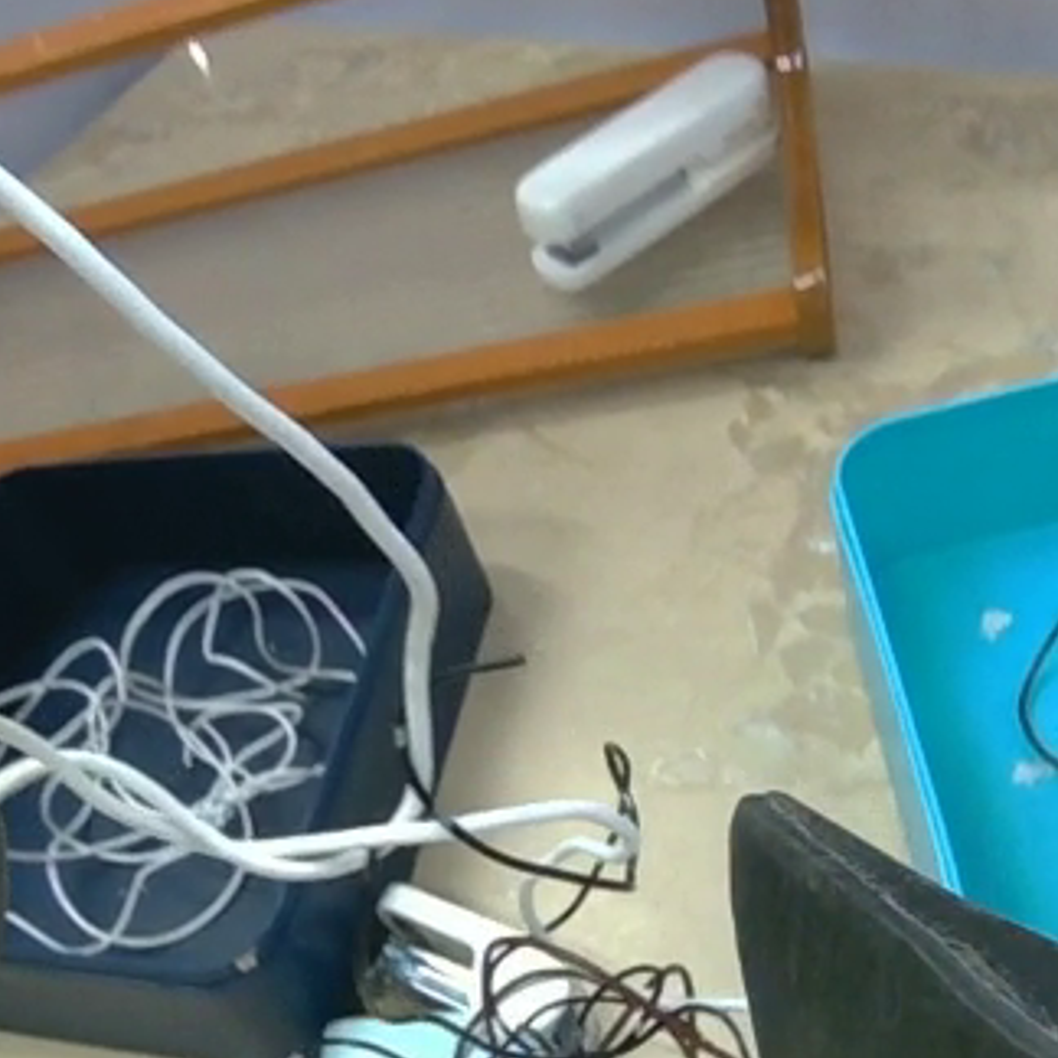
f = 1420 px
The white stapler — how wide is it in reality? I need it in millimetres. Digits only.
44

What's the camera's distance to the white stapler? I need it in millimetres. Digits only.
496

Tell me how long the white stapler is, end to end. I need it in millimetres. Digits only.
104

